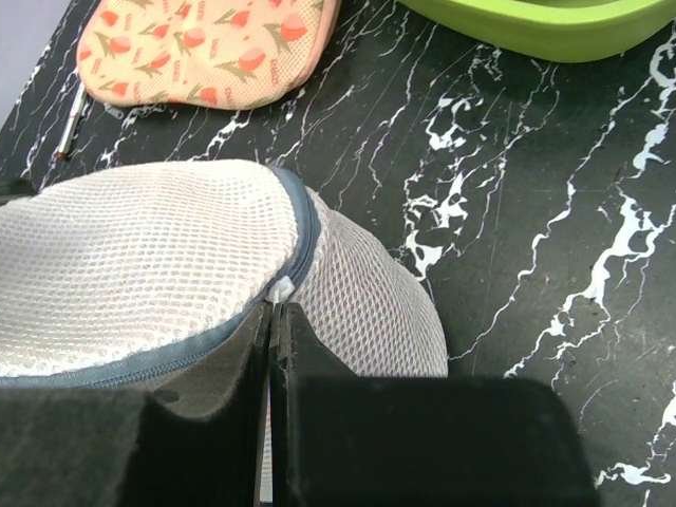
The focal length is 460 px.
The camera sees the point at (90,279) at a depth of 0.151 meters.
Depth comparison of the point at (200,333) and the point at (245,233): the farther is the point at (245,233).
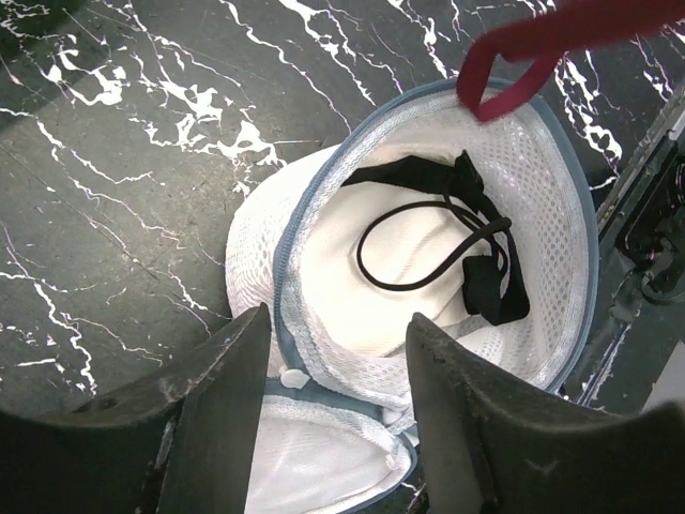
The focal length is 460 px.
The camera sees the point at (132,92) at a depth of 0.272 meters.
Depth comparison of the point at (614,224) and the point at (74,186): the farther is the point at (614,224).
